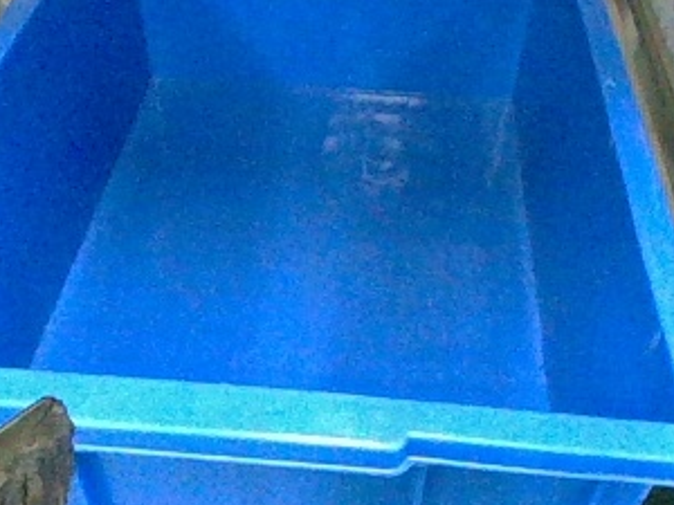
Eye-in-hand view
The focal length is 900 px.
Q1. Which is closer to the camera if you compare the empty box located at <246, 414> and the spot at pixel <28, 467>?
A1. spot at pixel <28, 467>

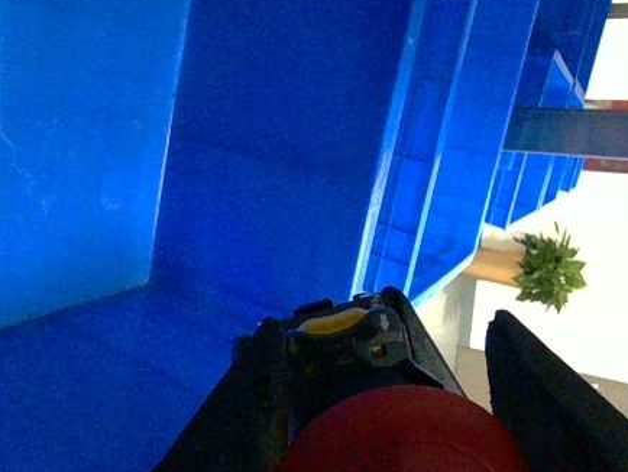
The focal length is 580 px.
Q2. Which is closer to the camera if you compare the spot at pixel <26, 58> and the spot at pixel <167, 181>?
A2. spot at pixel <26, 58>

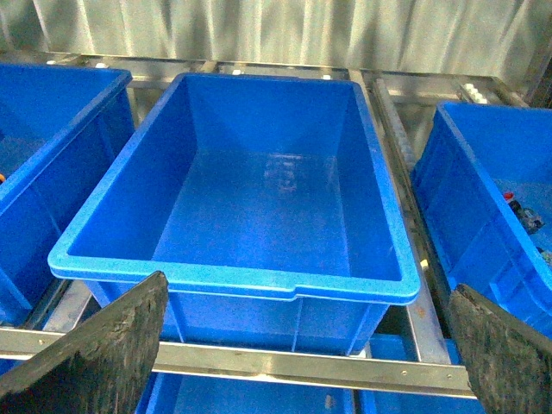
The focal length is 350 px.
Q3. Which is closer to the camera if you compare the spot at pixel <363, 291> and the spot at pixel <330, 220>?
A3. spot at pixel <363, 291>

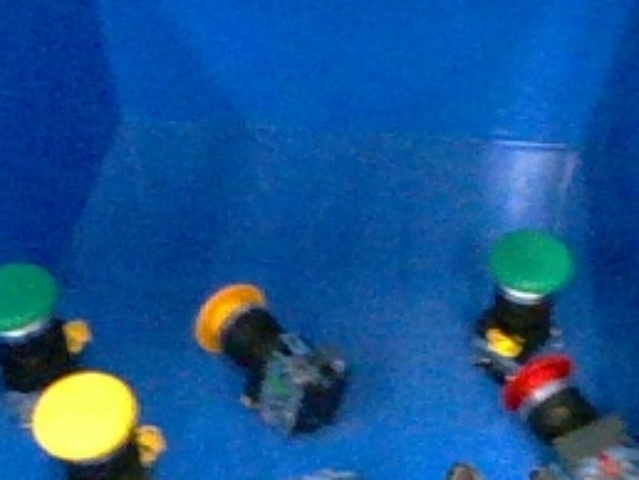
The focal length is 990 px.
Q4. Which is closer to the camera if you compare the spot at pixel <87, 105> and the yellow button located at <90, 419>?
A4. yellow button located at <90, 419>

